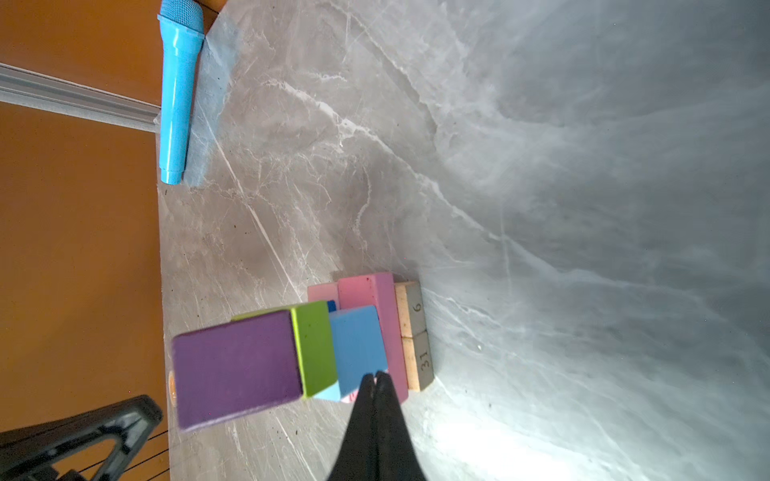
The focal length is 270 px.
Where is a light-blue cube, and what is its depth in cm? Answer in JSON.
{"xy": [357, 334], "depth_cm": 11.8}
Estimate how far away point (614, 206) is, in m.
0.096
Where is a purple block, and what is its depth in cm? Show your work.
Pixel: (236, 369)
Edges: (176, 384), (296, 355)
Span in pixels = sqrt((296 - 176)**2 + (384 - 355)**2) = 123 px
Actual span ~ 4.1 cm
Depth = focal length * actual span / span in pixels = 270 * 4.1 / 123 = 9.0 cm
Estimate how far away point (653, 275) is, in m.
0.090
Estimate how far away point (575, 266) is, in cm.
10.4
